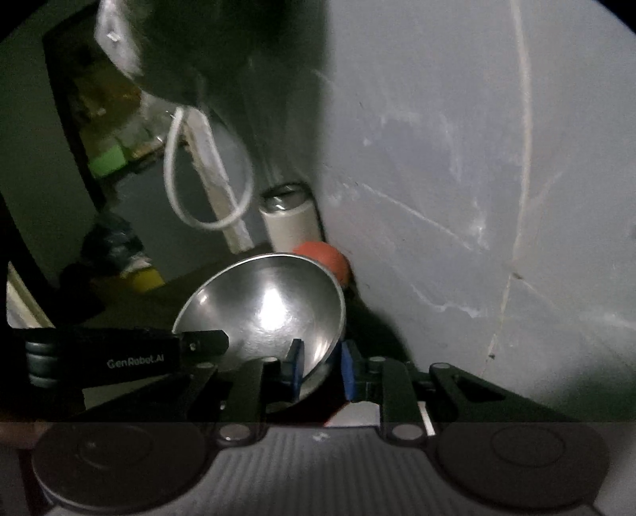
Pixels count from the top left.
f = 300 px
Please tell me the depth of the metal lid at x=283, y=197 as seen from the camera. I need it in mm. 339 mm
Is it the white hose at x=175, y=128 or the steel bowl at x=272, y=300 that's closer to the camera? the steel bowl
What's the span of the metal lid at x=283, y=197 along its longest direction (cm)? 6.0 cm
